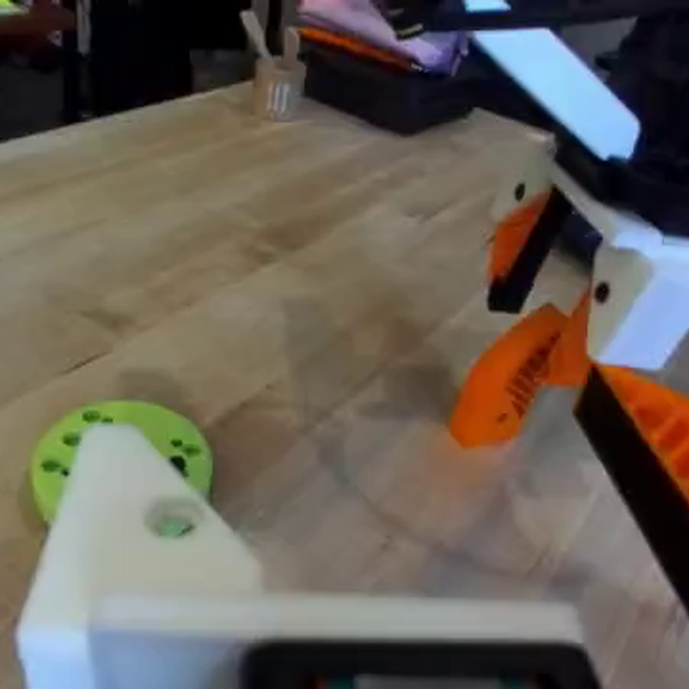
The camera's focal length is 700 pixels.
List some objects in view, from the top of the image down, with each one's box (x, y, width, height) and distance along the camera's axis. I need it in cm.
black storage bin: [304, 42, 245, 92], 78.8 cm
wooden cup: [253, 57, 53, 64], 76.7 cm
lime green disc: [31, 400, 181, 122], 36.0 cm

